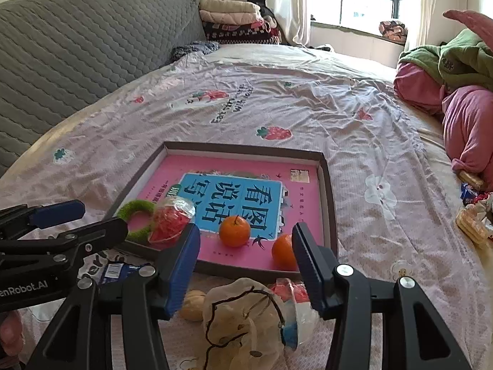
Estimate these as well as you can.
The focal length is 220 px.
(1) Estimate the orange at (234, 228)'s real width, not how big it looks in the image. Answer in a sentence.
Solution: A grasp on the orange at (234, 228) requires a jaw opening of about 3.7cm.
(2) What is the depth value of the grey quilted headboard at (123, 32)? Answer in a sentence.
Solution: The distance from the camera to the grey quilted headboard at (123, 32) comes out to 79.4cm.
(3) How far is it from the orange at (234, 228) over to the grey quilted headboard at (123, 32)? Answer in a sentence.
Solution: The Euclidean distance from the orange at (234, 228) to the grey quilted headboard at (123, 32) measures 110.0cm.
